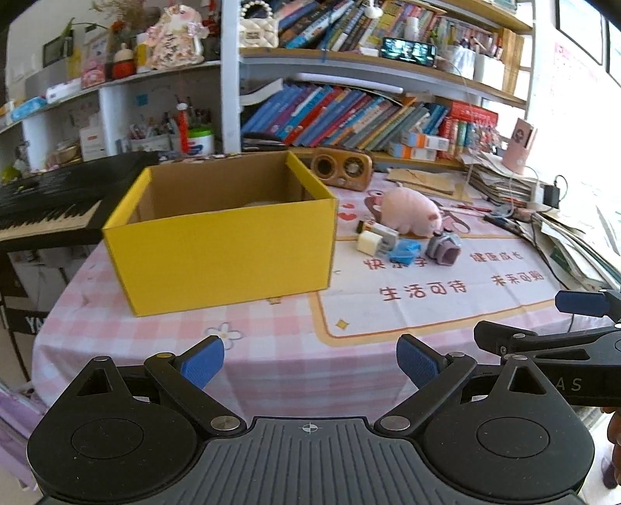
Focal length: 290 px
| can see the yellow cardboard box | True. |
